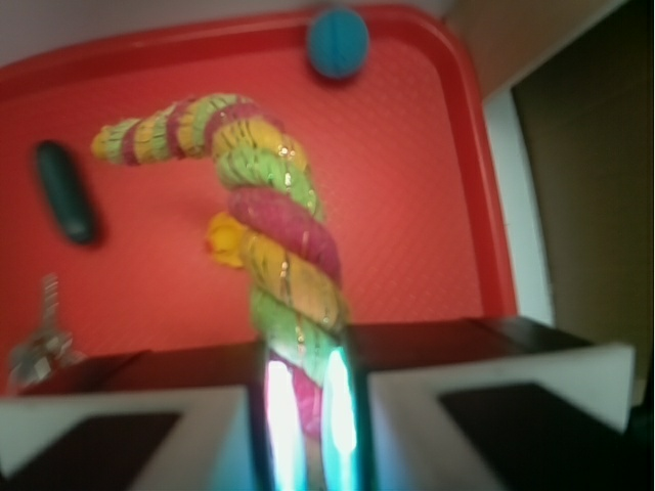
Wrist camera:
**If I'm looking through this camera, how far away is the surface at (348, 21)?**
I'd say 19.3 centimeters.

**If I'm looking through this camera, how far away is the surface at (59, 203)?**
I'd say 19.1 centimeters.

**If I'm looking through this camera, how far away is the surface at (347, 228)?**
I'd say 21.8 centimeters.

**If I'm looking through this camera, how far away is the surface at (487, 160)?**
I'd say 21.2 centimeters.

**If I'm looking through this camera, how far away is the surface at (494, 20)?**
I'd say 18.8 centimeters.

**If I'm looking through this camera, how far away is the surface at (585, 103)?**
I'd say 18.8 centimeters.

